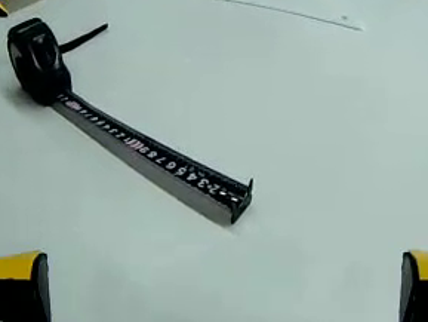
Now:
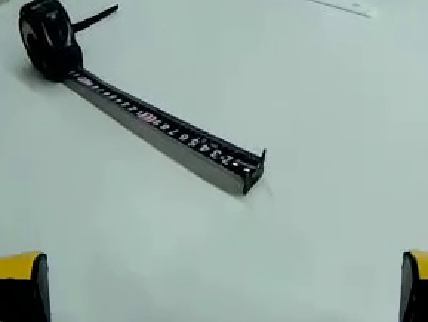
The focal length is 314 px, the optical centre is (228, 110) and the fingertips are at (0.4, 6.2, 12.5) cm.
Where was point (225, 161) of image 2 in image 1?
[213, 190]
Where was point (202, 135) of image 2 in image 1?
[189, 164]
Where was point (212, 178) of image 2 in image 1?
[200, 208]
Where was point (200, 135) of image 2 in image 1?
[188, 164]
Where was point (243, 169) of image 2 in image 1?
[230, 199]
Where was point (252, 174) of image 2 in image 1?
[239, 203]
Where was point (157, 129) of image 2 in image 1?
[145, 157]
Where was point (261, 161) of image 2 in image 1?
[248, 190]
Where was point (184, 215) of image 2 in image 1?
[173, 245]
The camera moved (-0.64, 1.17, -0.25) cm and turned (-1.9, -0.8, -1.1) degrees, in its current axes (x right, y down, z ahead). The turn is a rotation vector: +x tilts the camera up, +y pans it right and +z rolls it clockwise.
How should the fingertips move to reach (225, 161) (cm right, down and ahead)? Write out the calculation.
Match in image 1: (213, 190)
Lens distortion: too large to triangulate
Depth ~ 20.9 cm
Right of the camera = (x - centre x) * depth / focal length = (225 - 228) * 20.9 / 314 = -0.2 cm
Down from the camera = (y - centre y) * depth / focal length = (161 - 110) * 20.9 / 314 = 3.4 cm
From the fingertips = (right, down, depth) - fingertips = (-0.2, 3.4, 20.9) - (0.4, 6.2, 12.5) = (-0.6, -2.8, 8.4) cm
Is that point where the fingertips would close? no
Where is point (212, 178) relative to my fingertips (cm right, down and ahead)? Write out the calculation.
Match in image 1: (200, 208)
Lens distortion: small
Without the rotation = (200, 208) rotated by (1.9, 0.8, 1.1) degrees = (203, 196)
Disparity in y = 196 - 178 = 18 px
Pixels from centre = 196 - 110 = 86 px
Depth = (focal length * move down - pixels from centre * move ahead) / disparity = (314 * 1.17 - 86 * (-0.25)) / 18 = (367.38 - (-21.5)) / 18 = 388.88 / 18 = 21.6 cm
Right of the camera = (x - centre x) * depth / focal length = (212 - 228) * 21.6 / 314 = -1.1 cm
Down from the camera = (y - centre y) * depth / focal length = (178 - 110) * 21.6 / 314 = 4.7 cm
From the fingertips = (right, down, depth) - fingertips = (-1.1, 4.7, 21.6) - (0.4, 6.2, 12.5) = (-1.5, -1.5, 9.1) cm
Is that point where the fingertips would close? no
